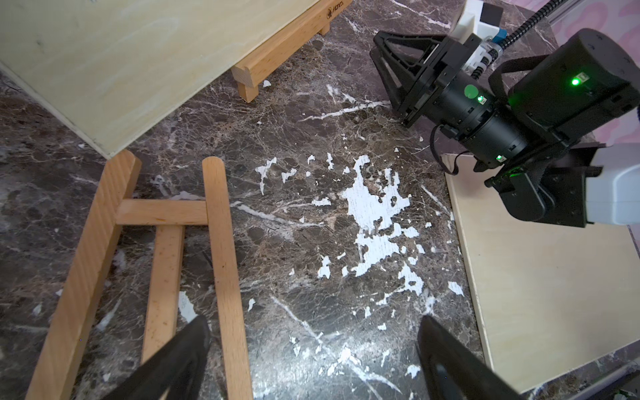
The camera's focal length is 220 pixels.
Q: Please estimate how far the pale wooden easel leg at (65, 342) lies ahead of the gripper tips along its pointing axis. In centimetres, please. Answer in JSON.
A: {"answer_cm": 3.0}
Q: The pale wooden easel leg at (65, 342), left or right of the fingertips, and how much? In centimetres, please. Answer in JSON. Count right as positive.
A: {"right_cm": -16.4}
